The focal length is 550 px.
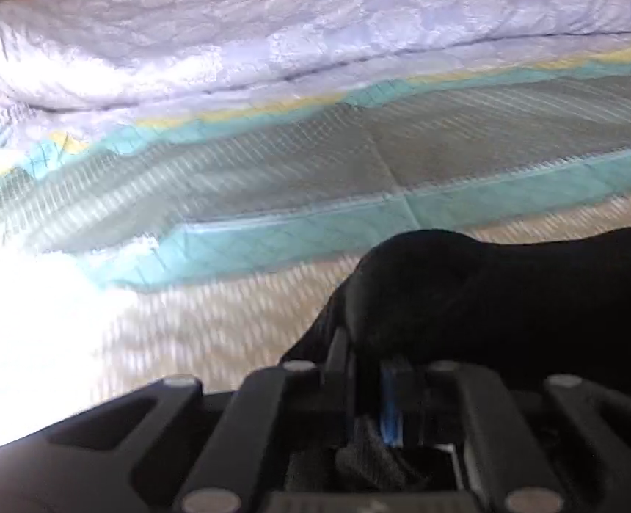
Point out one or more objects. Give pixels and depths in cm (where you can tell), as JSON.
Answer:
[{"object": "rolled lilac quilt", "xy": [330, 25], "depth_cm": 90.5}, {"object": "black fabric pants", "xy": [616, 289]}]

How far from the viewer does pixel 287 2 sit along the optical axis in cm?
96.0

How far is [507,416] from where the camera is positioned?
0.080 metres

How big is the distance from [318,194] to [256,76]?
16.97 inches

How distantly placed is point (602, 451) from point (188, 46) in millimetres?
964

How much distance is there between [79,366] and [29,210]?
273 mm

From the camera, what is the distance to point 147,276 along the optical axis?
0.474 m

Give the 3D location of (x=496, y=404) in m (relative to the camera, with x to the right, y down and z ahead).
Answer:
(0.029, 0.025, 0.084)

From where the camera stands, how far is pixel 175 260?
1.607ft

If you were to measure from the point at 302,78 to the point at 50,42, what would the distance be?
1.624ft

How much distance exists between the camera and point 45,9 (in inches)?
43.60

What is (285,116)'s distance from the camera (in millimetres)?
715

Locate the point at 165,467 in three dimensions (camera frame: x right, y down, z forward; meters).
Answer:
(-0.023, 0.032, 0.076)

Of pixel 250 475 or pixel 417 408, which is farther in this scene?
pixel 417 408

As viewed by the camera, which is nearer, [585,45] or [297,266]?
[297,266]

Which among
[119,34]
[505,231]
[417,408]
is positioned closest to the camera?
[417,408]

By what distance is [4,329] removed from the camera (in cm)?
43.6

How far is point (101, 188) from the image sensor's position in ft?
1.984
